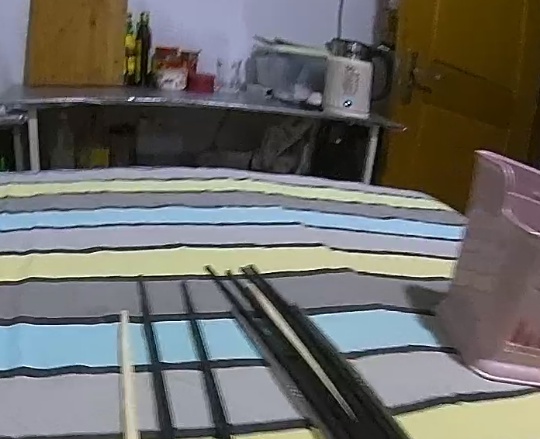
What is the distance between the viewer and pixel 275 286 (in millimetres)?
365

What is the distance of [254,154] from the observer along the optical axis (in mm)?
1709

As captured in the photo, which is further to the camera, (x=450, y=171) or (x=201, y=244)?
(x=450, y=171)

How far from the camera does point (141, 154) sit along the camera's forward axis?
1560 millimetres

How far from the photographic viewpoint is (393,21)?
5.277ft

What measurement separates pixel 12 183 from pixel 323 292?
1.283ft

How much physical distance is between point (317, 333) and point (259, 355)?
0.161 ft

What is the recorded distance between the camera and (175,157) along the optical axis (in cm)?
161.3

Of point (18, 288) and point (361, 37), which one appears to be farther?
point (361, 37)

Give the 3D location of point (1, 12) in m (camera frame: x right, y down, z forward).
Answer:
(-0.801, -0.765, 1.325)

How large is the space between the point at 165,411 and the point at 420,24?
1.65 metres

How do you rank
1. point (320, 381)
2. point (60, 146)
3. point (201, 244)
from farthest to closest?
point (60, 146), point (201, 244), point (320, 381)

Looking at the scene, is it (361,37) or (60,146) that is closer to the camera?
(60,146)

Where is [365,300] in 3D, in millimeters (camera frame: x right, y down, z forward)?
(77, 59, 370)

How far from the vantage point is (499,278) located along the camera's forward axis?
30.4cm

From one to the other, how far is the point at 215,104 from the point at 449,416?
3.672ft

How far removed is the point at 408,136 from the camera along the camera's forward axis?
164.7cm

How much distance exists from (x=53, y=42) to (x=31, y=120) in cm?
46.3

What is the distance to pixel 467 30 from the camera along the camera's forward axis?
1.59 metres

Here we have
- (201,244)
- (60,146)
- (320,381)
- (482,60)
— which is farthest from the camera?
(482,60)

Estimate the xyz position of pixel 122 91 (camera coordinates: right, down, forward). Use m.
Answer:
(-0.401, -0.389, 1.324)

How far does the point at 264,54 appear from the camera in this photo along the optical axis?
1.59m

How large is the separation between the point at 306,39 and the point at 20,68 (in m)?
1.03
